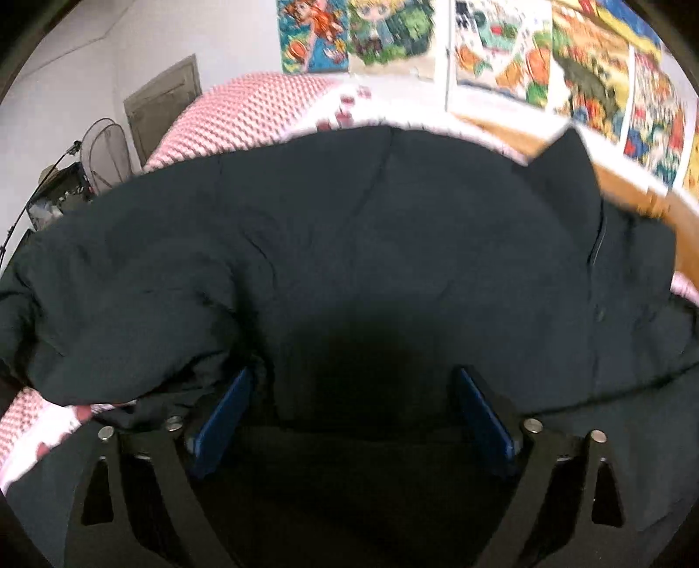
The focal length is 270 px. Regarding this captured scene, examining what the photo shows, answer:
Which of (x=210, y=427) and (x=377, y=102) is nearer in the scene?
(x=210, y=427)

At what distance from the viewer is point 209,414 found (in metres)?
0.074

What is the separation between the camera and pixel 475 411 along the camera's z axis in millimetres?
87

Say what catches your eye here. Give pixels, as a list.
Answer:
- fan [104, 153]
- jacket [350, 240]

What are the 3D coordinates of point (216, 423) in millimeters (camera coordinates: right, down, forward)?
(-45, 42, 74)

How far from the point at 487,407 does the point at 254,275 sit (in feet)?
0.383

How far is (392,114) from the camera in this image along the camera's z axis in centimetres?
21.6

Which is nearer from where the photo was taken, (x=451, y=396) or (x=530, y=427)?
(x=530, y=427)

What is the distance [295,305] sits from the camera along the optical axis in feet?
0.403

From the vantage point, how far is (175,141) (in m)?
0.188

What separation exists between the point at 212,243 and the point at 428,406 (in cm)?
13.1

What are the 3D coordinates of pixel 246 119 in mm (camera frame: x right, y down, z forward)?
(-97, -161, 195)

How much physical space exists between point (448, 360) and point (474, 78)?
2.507ft

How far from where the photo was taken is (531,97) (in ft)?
1.471

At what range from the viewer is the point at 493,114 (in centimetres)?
52.9

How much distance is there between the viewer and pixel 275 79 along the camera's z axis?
215 mm

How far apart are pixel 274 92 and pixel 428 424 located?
302 millimetres

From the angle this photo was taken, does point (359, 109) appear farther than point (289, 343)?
Yes
